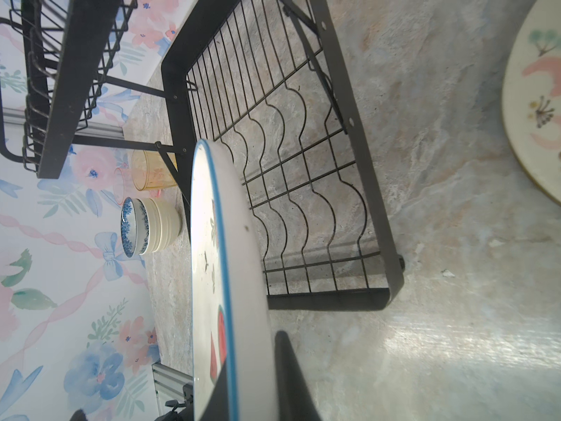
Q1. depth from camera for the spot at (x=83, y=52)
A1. ~12.3 cm.

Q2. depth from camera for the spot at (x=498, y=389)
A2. ~21.6 cm.

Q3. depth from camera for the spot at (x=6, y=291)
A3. ~49.5 cm.

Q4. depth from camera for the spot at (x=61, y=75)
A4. ~13.1 cm.

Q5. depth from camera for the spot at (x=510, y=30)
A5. ~19.9 cm.

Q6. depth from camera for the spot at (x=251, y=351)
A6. ~6.2 cm.

